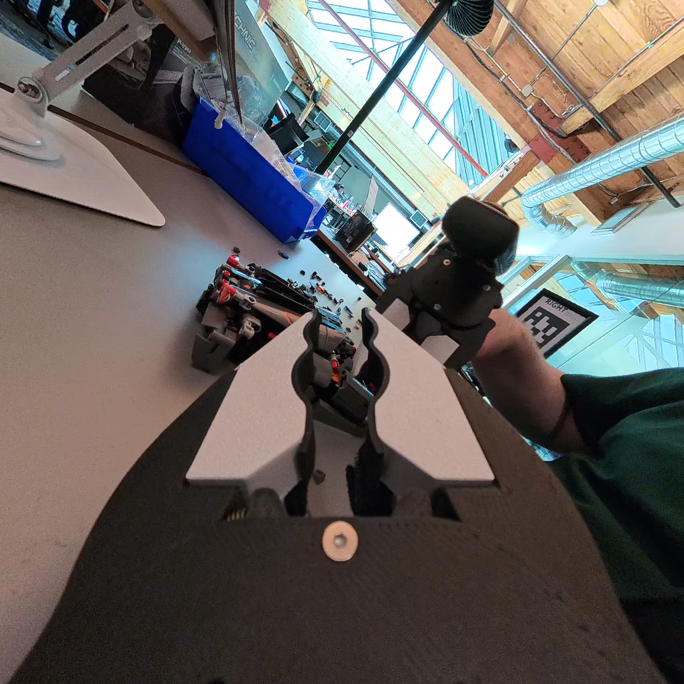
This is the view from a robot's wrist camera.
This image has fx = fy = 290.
est. distance point 495,385 to point 395,49 (cm)	686.3
point 267,566 depth value (cm)	4.6
closest between point 395,49 and point 609,292	point 609,292
viewer distance to point 373,25 (cm)	478.1
